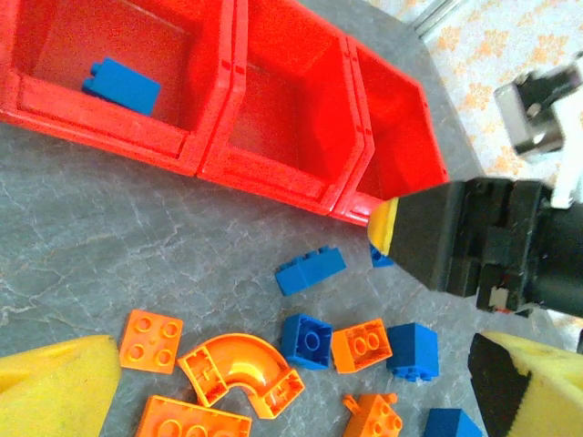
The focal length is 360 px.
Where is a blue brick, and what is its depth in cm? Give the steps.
Position in the image: (306, 339)
Edges: (303, 367), (309, 317)
Size in pixels = sqrt((309 - 303)^2 + (367 - 317)^2) = 50 px
Actual size: about 3.5 cm
Distance from the camera = focal length * actual size / size in pixels = 360 * 3.5 / 50 = 25.2 cm
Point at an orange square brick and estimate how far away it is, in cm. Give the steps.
Position in the image: (148, 348)
Edges: (144, 369), (155, 314)
Size in pixels = sqrt((155 - 144)^2 + (369 - 314)^2) = 56 px
Actual size: about 3.1 cm
Distance from the camera = focal length * actual size / size in pixels = 360 * 3.1 / 56 = 19.9 cm
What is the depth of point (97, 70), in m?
0.230
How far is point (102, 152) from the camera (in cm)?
24.5
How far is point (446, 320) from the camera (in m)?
0.400
